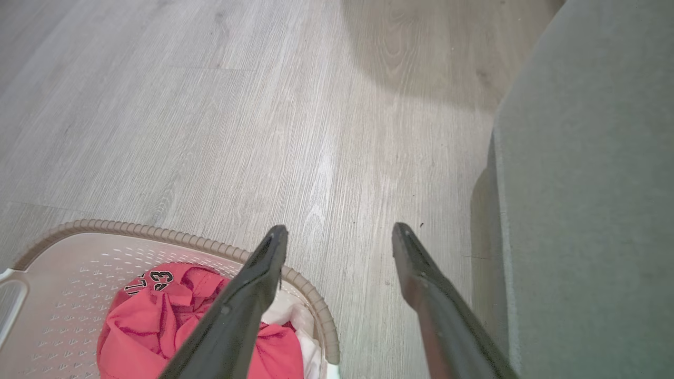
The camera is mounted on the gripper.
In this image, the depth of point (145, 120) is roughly 45.9 cm.
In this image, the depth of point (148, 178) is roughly 40.8 cm.
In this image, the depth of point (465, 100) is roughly 42.9 cm.
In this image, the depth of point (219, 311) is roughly 6.7 cm.
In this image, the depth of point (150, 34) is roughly 56.1 cm.
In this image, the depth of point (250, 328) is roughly 7.0 cm.
